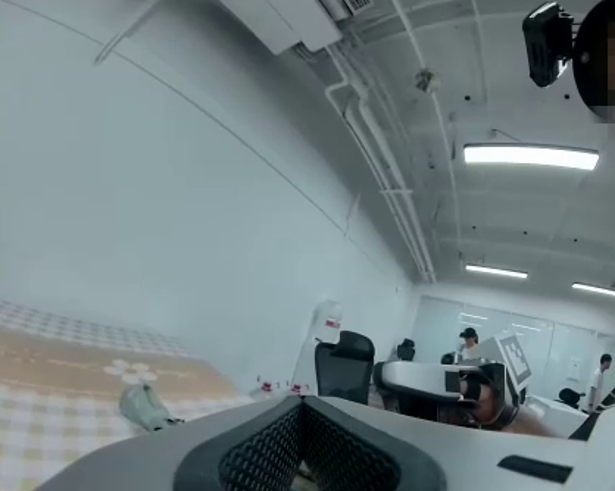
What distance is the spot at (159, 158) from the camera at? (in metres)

1.137 metres.

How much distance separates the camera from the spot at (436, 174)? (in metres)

3.264 metres.

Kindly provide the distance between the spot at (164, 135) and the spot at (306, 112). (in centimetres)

140.8 centimetres.

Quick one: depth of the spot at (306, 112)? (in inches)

82.4 inches.

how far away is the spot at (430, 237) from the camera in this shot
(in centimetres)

391.8 centimetres.

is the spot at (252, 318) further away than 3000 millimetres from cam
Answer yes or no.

No.

